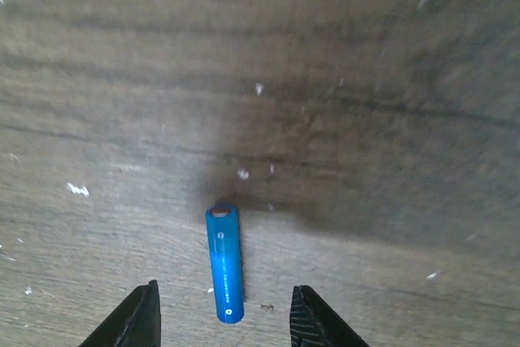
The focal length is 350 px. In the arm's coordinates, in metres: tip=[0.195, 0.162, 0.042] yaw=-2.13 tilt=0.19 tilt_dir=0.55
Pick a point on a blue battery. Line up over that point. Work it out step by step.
Blue battery: pixel (222, 223)
Where the gripper would land: (251, 251)
Gap right in the image ≈ -0.008 m
Gap up in the image ≈ 0.015 m
Image right, in the arm's axes = (cos(yaw), sin(yaw)) = (cos(-2.13), sin(-2.13)) = (-0.531, -0.848)
Image up, in the arm's axes = (-sin(yaw), cos(yaw)) = (0.848, -0.531)
Move = gap right × image right + gap up × image up = -0.008 × (-0.531, -0.848) + 0.015 × (0.848, -0.531) = (0.017, -0.001) m
New position = tip + move = (0.195, 0.162) + (0.017, -0.001) = (0.212, 0.161) m
Distance to move = √(0.017² + (-0.001)²) = 0.017 m
Lined up before the move (within 0.02 m)? 0.017 < 0.02, so yes
